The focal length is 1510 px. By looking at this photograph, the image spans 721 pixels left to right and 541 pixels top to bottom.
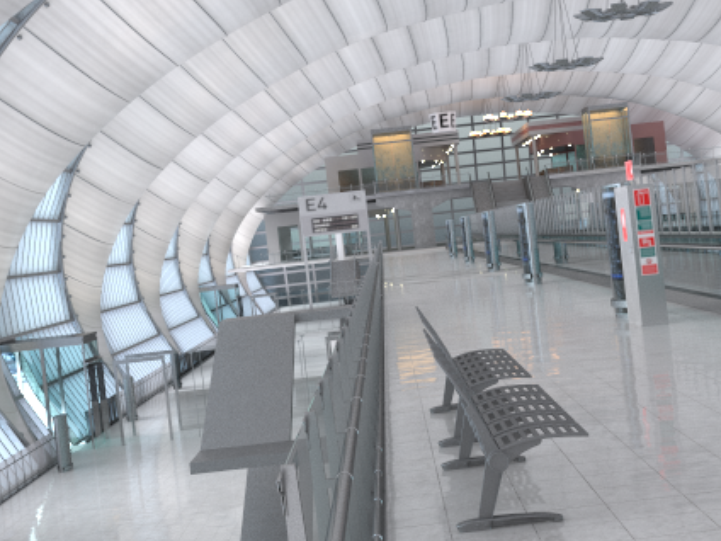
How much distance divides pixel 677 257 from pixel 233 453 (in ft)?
29.7

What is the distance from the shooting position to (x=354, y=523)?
615 centimetres

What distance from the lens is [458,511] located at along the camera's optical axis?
8208 millimetres

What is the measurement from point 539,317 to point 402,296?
12950 mm

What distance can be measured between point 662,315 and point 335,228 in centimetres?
1635

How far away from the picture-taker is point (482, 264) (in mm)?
56284

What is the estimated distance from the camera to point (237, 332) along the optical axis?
3293 cm

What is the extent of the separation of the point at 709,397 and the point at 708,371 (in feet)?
5.78

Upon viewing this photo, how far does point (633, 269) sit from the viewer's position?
1934 centimetres

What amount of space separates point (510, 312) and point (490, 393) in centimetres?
1552

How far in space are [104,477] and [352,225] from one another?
640 inches

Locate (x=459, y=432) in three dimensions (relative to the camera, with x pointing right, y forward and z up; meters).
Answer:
(0.71, 10.67, -1.15)

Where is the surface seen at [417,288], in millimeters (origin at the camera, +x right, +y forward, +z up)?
(1529, 40187, -471)

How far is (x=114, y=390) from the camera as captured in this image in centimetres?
5463

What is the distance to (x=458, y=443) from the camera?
10636 mm

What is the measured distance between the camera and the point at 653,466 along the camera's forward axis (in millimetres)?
8867

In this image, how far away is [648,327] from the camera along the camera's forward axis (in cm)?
1894

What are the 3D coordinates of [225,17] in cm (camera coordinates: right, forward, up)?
(-445, 4980, 834)
